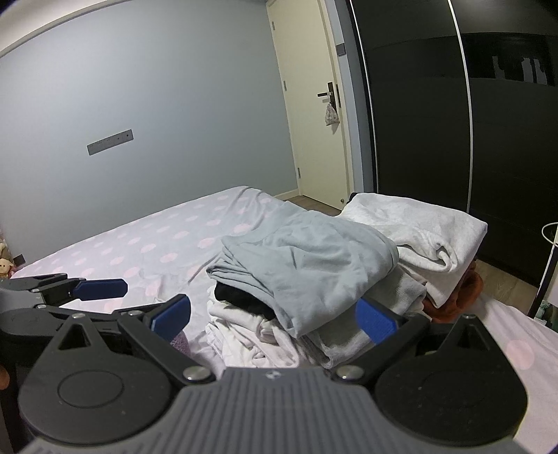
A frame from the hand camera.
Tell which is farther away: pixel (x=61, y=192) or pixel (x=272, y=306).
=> pixel (x=61, y=192)
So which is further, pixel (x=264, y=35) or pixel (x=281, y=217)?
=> pixel (x=264, y=35)
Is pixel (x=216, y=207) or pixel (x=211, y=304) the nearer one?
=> pixel (x=211, y=304)
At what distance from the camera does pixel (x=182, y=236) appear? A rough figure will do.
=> 105 cm
